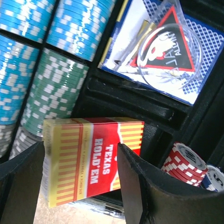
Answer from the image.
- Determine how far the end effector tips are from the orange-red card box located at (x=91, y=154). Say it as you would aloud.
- two centimetres
